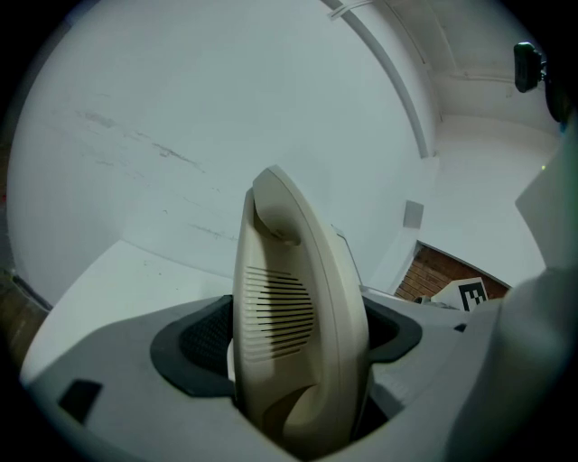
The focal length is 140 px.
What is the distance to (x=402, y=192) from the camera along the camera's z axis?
816mm

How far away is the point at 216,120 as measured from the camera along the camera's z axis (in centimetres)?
27.2

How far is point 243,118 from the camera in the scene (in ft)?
0.982

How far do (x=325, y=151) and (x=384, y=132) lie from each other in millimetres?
452

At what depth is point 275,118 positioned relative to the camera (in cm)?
33.3

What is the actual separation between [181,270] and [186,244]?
0.080m

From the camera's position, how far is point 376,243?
0.830 meters

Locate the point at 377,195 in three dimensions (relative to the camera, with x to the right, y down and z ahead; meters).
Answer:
(0.480, -0.193, 0.666)

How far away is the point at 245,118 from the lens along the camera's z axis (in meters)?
0.301

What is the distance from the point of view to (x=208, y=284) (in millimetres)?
356

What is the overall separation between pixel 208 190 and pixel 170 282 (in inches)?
10.38

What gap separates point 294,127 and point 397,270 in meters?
1.193

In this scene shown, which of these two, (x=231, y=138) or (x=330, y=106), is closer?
(x=231, y=138)

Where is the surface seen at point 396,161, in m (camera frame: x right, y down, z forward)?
(0.658, -0.425, 0.668)

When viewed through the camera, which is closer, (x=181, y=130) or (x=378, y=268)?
(x=181, y=130)

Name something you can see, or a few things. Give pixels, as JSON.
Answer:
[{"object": "handset", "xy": [289, 333]}]

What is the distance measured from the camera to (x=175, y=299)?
0.244m

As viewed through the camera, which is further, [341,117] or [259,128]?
[341,117]
